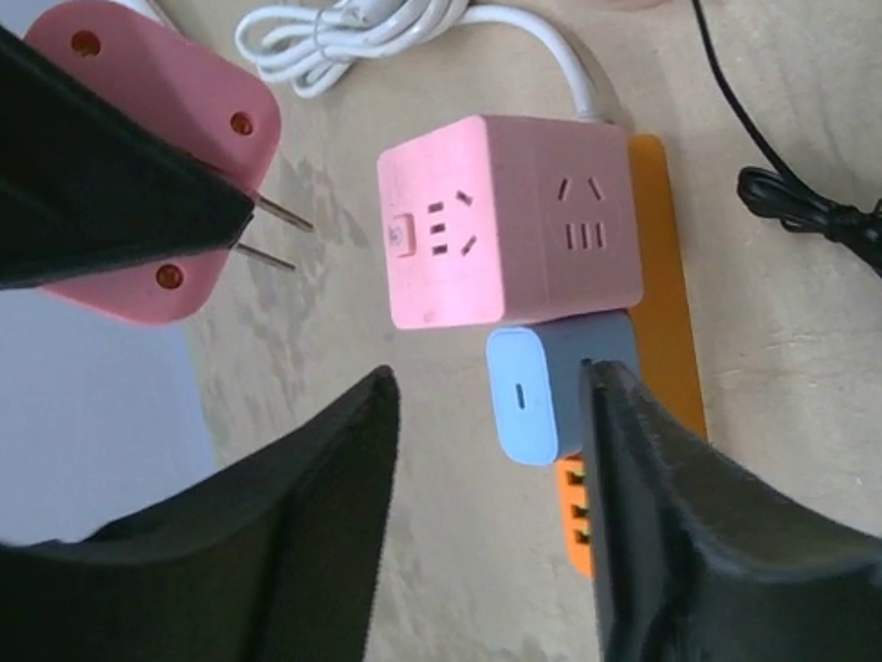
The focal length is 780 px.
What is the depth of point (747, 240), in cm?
26.0
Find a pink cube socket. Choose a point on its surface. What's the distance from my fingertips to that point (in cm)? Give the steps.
Where the fingertips would meet: pixel (502, 381), depth ≈ 14.8 cm
Pink cube socket: pixel (507, 188), depth ≈ 21.7 cm
Ahead = object depth - fingertip depth = 21.7 - 14.8 = 6.9 cm
Right of the fingertips ≈ -0.2 cm
Down from the fingertips ≈ -4.2 cm
Total distance = sqrt(ahead^2 + right^2 + down^2) = sqrt(6.9^2 + (-0.2)^2 + (-4.2)^2) = 8.1 cm
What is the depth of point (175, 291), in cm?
17.6
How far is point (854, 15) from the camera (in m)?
0.226
